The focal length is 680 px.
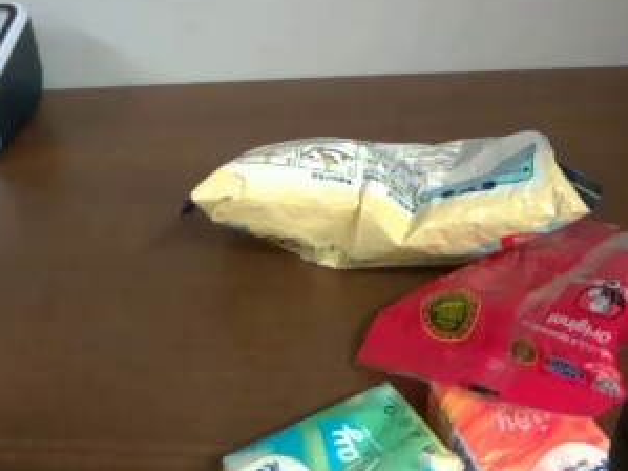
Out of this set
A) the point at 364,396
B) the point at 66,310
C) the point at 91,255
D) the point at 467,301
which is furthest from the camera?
the point at 91,255

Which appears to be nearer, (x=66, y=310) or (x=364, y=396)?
(x=364, y=396)

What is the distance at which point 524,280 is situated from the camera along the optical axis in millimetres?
310

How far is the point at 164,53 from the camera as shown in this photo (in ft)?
1.967

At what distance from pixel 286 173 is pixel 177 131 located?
21.3 cm

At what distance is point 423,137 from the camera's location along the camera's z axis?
0.514 m

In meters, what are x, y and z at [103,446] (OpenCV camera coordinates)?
(-0.090, 0.089, 0.293)

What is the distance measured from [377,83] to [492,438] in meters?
0.403

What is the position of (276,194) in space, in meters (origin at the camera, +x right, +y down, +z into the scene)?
(-0.020, -0.022, 0.353)

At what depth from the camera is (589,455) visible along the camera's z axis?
0.246 metres

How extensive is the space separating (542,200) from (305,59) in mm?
343

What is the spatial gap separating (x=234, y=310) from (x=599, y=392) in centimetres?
18.1

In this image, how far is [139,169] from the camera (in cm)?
48.6

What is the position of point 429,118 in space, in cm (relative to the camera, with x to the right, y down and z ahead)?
(9.1, -9.3, 54.0)

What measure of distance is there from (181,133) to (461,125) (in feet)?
0.717

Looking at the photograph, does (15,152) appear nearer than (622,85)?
Yes

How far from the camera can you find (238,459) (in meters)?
0.257

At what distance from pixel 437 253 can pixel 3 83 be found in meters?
0.348

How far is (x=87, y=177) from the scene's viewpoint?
1.574 ft

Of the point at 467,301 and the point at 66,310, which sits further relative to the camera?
the point at 66,310

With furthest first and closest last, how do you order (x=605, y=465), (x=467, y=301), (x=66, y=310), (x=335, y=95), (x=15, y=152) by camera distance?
(x=335, y=95) → (x=15, y=152) → (x=66, y=310) → (x=467, y=301) → (x=605, y=465)

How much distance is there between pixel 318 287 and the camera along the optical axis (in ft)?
1.233

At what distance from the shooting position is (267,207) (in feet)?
1.166
